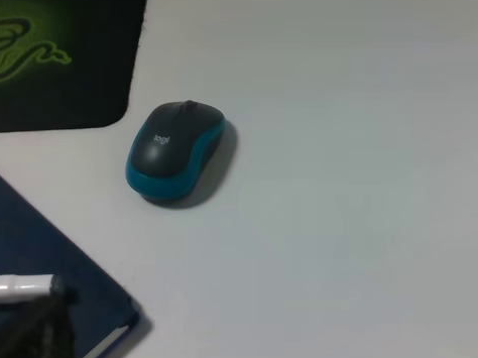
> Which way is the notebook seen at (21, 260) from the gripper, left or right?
left
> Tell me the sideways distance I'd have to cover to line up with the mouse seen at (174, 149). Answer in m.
left: 0.080 m
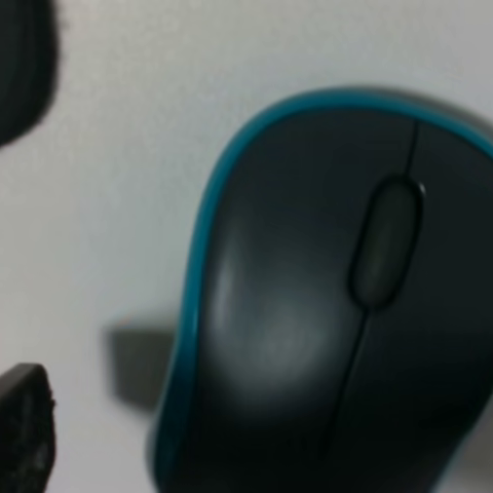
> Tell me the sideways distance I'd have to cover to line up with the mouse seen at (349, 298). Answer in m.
right: 0.008 m
